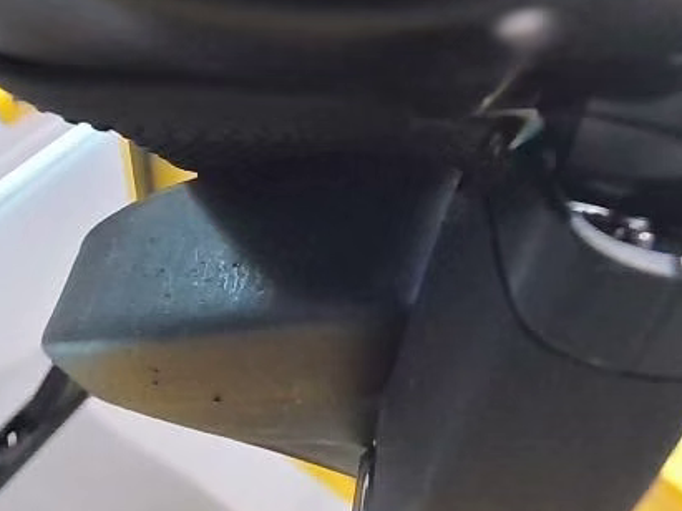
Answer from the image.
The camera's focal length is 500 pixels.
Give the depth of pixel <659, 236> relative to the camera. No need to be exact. roughly 6 cm
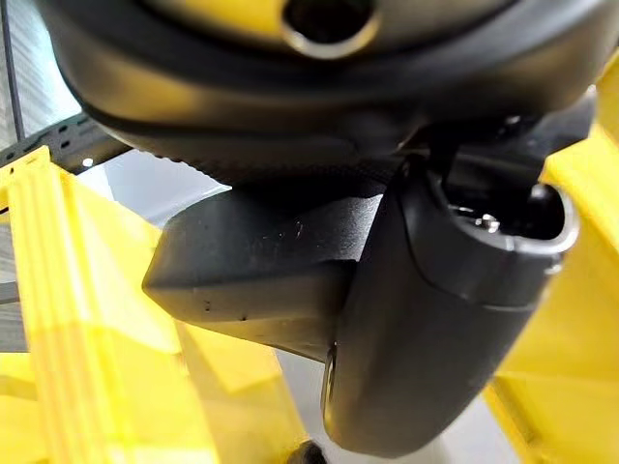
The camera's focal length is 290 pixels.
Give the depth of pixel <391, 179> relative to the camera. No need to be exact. roughly 7 cm
